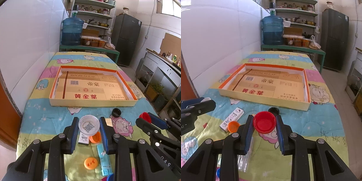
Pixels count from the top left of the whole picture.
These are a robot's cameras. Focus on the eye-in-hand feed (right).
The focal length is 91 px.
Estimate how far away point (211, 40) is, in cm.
30.4
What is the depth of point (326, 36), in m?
1.312
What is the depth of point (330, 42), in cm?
134.0
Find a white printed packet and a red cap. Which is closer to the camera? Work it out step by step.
White printed packet: at (232, 119), depth ≈ 21.9 cm
Red cap: at (265, 122), depth ≈ 11.5 cm
Compare the depths: 11.5 < 21.9
Closer: red cap
